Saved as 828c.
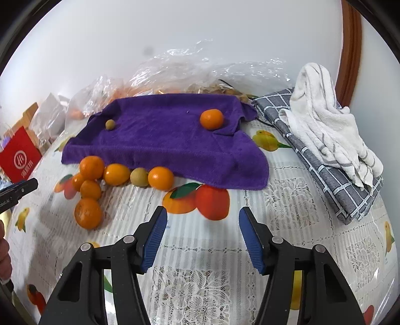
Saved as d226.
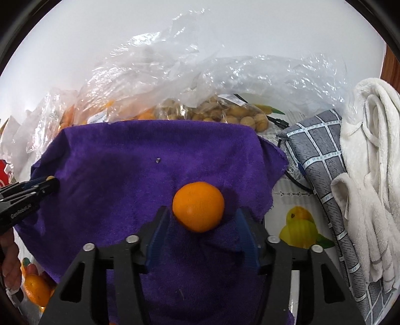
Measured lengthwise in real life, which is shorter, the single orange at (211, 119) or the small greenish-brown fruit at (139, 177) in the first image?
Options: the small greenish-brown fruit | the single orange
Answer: the small greenish-brown fruit
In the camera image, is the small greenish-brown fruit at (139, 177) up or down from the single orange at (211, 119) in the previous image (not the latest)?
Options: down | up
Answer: down
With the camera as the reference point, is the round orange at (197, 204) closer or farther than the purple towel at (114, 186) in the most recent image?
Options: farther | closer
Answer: closer
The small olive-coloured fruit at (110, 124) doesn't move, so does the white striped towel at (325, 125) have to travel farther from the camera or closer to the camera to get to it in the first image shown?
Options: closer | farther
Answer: farther
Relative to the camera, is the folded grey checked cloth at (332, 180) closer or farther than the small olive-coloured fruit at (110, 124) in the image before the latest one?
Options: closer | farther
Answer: closer
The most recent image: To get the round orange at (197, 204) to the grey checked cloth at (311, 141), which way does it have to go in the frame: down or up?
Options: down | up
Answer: up
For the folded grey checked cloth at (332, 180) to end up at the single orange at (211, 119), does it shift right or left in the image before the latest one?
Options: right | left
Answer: left
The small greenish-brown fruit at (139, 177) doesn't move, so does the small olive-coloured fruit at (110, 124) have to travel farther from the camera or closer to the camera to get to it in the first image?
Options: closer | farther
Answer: closer
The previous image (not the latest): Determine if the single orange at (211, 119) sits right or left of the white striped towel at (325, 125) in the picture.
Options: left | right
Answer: left
